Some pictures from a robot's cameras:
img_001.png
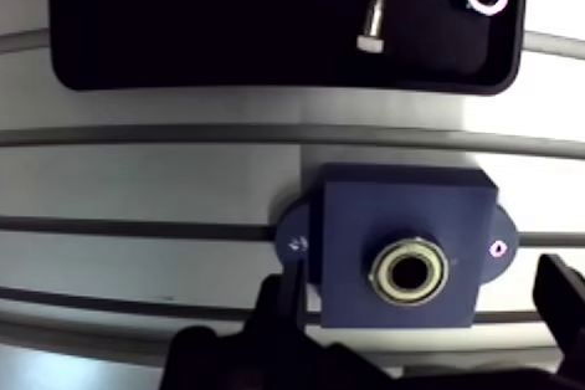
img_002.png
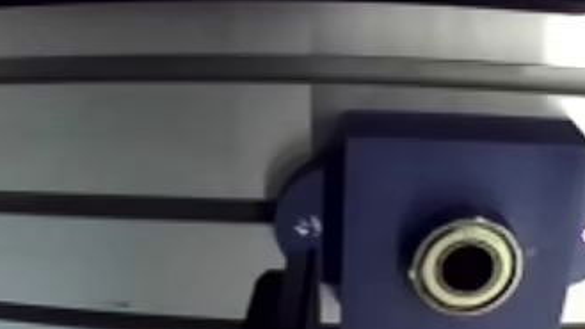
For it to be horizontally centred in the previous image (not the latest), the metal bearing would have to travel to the left.
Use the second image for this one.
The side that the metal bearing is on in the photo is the right.
